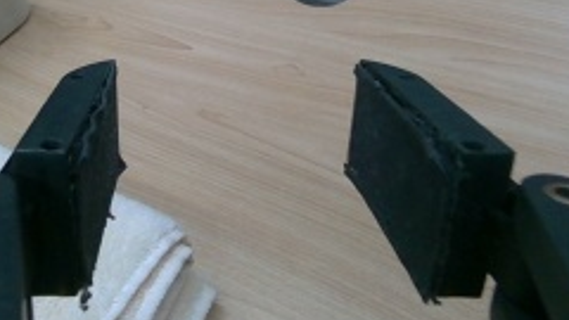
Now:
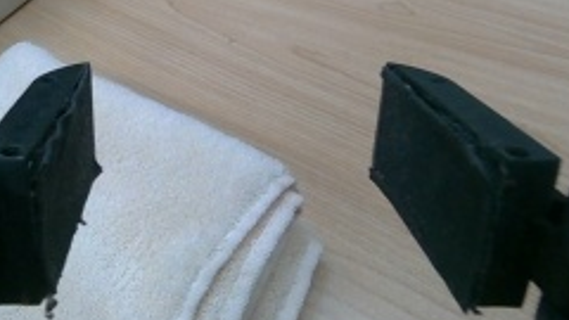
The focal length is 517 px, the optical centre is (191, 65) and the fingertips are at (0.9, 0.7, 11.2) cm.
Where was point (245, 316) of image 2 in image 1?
out of view
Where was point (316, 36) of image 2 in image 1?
[219, 99]
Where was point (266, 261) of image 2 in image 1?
[157, 310]
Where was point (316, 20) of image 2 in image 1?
[220, 84]
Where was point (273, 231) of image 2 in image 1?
[163, 281]
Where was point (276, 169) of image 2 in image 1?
[167, 226]
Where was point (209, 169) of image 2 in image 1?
[109, 230]
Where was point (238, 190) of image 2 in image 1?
[133, 247]
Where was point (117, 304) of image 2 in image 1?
out of view
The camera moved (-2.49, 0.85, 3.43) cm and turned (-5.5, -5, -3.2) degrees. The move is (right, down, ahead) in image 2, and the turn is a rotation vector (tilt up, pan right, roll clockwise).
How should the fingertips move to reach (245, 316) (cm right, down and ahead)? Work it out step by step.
Same point in image 1: out of view, so can't triangulate
Estimated depth ≈ 16.7 cm
Right of the camera = (x − centre x) × depth ÷ focal length = (245 − 191) × 16.7 ÷ 517 = 1.7 cm
Down from the camera = (y − centre y) × depth ÷ focal length = (316 − 65) × 16.7 ÷ 517 = 8.1 cm
From the fingertips = (right, down, depth) − fingertips = (1.7, 8.1, 16.7) − (0.9, 0.7, 11.2) = (0.8, 7.4, 5.5) cm
Would the fingertips close on that exact spot? no
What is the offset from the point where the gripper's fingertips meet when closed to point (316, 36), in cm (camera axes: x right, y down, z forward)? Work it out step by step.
Same point in image 1: (219, 99)
Lens distortion: small
Without the rotation = (219, 99) rotated by (5.5, 5, 3.2) degrees = (264, 52)
Parallax in x = 264 − 316 = -52 px
Pixels from centre = 264 − 191 = 73 px
Depth = (focal length × move right − pixels from centre × move ahead) ÷ parallax = (517 × (-2.49) − 73 × 3.43) ÷ (-52) = (-1287.33 − 250.39) ÷ (-52) = -1537.72 ÷ (-52) = 29.6 cm
Right of the camera = (x − centre x) × depth ÷ focal length = (316 − 191) × 29.6 ÷ 517 = 7.2 cm
Down from the camera = (y − centre y) × depth ÷ focal length = (36 − 65) × 29.6 ÷ 517 = -1.7 cm
From the fingertips = (right, down, depth) − fingertips = (7.2, -1.7, 29.6) − (0.9, 0.7, 11.2) = (6.3, -2.4, 18.4) cm
Would the fingertips close on that exact spot? no
